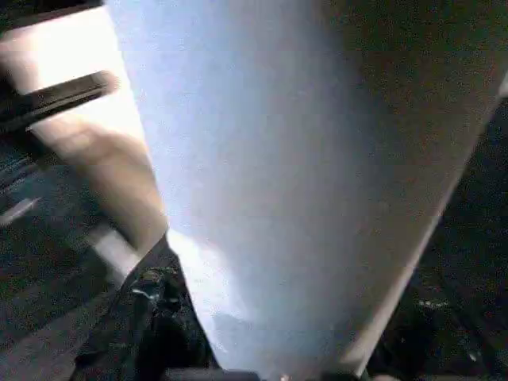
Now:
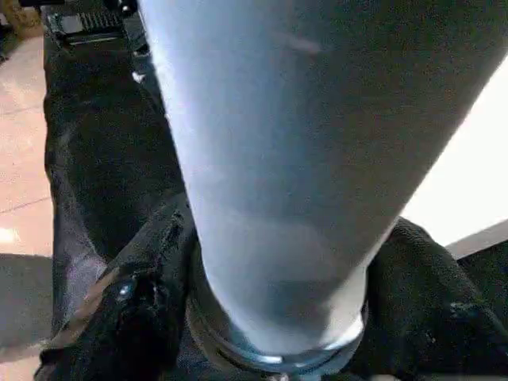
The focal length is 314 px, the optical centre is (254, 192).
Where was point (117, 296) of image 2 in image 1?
on the gripper
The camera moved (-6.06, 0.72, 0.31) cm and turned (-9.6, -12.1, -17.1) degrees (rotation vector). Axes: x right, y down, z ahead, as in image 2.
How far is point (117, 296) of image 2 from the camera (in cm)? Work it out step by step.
Match in image 1: it moves with the camera, so can't triangulate
Depth ≈ 6.3 cm
